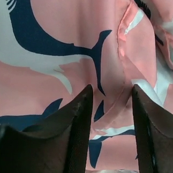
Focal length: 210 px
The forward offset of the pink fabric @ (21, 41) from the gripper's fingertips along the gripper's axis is 0.9 in.
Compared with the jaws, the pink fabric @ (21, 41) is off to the left.
